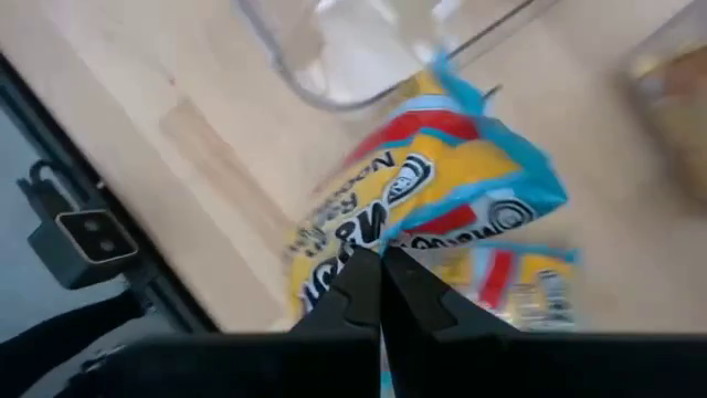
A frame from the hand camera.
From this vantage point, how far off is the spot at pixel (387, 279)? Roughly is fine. 8 cm
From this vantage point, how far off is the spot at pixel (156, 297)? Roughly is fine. 27 cm
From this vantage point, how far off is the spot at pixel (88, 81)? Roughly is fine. 28 cm
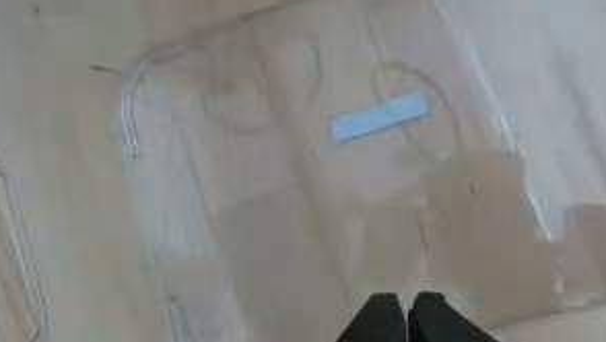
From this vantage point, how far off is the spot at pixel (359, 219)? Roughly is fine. 27 cm
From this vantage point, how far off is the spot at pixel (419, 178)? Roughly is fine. 26 cm
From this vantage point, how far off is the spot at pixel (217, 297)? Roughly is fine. 29 cm
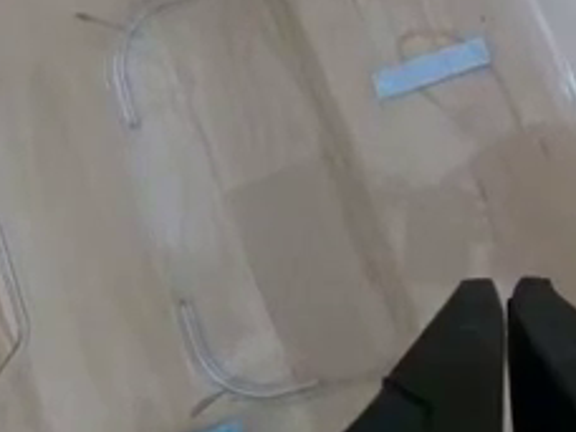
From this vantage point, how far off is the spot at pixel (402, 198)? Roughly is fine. 27 cm
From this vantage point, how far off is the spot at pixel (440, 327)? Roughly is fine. 8 cm
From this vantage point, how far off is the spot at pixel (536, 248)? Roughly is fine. 26 cm
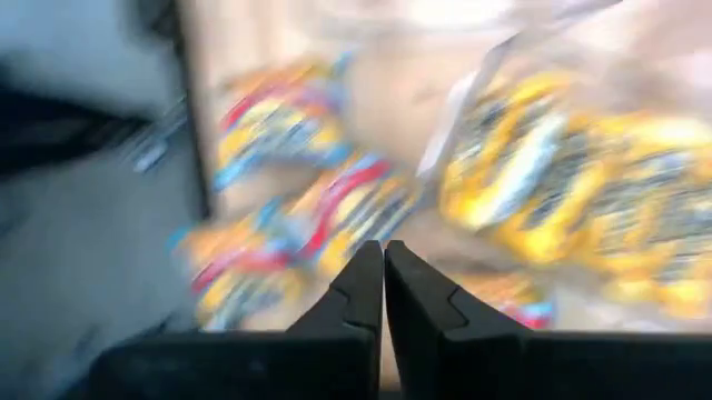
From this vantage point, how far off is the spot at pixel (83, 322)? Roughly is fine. 139 cm
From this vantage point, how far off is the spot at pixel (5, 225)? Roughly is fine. 139 cm
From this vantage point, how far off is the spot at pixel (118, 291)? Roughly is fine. 134 cm
